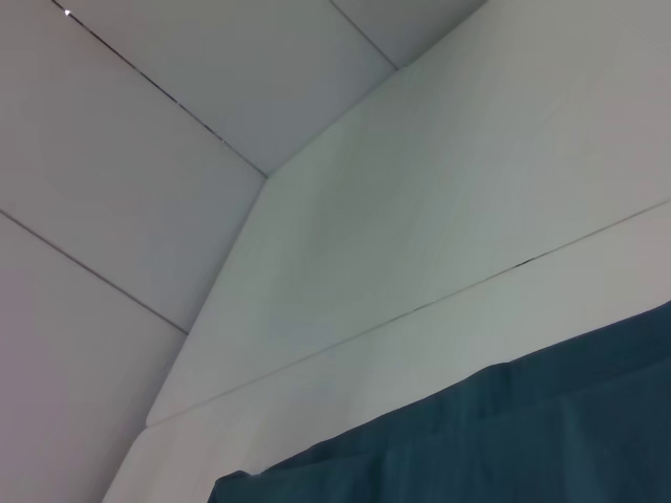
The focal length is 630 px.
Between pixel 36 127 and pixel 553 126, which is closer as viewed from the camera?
pixel 553 126

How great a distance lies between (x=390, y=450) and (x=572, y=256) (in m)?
0.191

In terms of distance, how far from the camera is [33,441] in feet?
3.113

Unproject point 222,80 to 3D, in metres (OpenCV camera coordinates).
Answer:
(-0.220, -0.321, 1.180)

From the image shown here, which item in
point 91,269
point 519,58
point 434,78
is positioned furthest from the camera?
point 91,269

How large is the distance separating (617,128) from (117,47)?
38.43 inches

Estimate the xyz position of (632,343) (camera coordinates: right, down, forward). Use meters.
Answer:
(0.162, 0.050, 0.358)

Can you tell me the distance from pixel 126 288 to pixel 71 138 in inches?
10.96

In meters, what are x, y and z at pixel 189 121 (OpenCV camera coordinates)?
(-0.303, -0.264, 1.268)

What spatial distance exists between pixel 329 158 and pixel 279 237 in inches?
6.67

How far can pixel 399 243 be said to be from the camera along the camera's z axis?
0.679 metres

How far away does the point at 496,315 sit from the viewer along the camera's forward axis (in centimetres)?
47.8

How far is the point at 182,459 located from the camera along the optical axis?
784 millimetres

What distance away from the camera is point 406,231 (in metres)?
0.686

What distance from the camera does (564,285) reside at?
1.445ft

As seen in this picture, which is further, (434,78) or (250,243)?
(250,243)

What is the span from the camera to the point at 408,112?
36.33 inches

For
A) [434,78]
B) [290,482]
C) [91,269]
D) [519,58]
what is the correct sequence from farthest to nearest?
[91,269] > [434,78] > [519,58] > [290,482]

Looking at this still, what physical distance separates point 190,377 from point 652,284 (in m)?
0.723

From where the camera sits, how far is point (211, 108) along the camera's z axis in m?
1.240

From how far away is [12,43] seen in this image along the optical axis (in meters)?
1.093

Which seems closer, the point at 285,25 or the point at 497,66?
the point at 497,66
